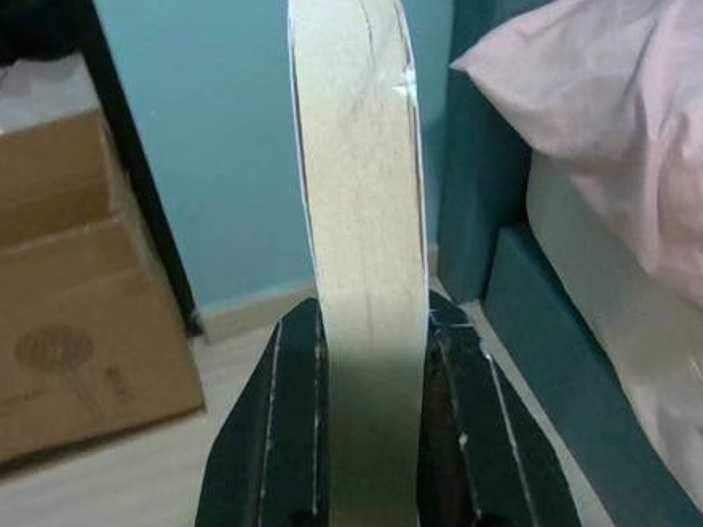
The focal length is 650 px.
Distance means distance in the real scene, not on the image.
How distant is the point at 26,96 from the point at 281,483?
1.020 meters

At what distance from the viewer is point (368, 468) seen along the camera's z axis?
8.6 centimetres

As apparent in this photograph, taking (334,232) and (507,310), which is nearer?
(334,232)

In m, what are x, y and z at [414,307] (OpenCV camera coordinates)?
(0.008, 0.005, 0.081)

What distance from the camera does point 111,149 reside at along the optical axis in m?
0.707

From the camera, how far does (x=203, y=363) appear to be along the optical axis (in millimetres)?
958

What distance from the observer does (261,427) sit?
7.2cm

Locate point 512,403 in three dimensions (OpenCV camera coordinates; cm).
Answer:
(1.8, 1.6, 7.6)

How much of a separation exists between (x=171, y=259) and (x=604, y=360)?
1.802 ft

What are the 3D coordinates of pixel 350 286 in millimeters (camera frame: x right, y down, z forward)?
(0, 3, 81)

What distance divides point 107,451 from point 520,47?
71.5 centimetres

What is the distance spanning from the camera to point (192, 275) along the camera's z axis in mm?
922

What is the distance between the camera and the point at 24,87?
92.2cm

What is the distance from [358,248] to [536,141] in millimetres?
598

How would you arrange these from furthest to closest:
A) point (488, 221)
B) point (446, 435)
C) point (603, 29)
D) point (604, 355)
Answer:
point (488, 221)
point (604, 355)
point (603, 29)
point (446, 435)

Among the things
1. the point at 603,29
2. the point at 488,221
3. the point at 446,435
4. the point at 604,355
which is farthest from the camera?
the point at 488,221

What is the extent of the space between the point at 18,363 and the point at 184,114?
34.1 cm

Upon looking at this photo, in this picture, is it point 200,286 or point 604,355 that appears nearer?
point 604,355

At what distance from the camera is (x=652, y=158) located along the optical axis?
1.762 ft

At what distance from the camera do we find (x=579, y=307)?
2.458 ft

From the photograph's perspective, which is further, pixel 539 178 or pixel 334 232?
pixel 539 178

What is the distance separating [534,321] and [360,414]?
32.00 inches

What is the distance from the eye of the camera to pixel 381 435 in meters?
0.085
